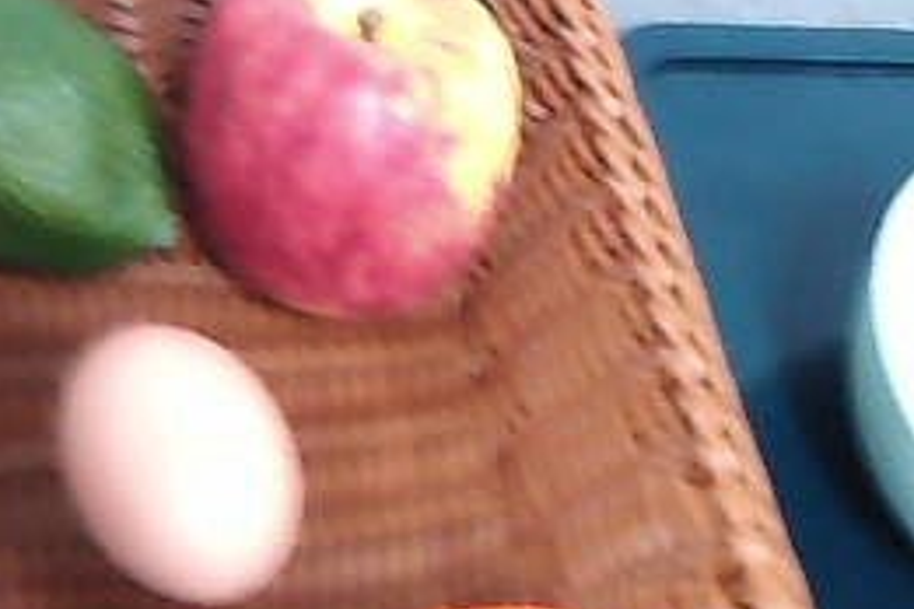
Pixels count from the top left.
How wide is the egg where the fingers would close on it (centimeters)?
I'd say 4.3 cm.
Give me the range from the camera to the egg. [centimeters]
Around 30.3 cm.
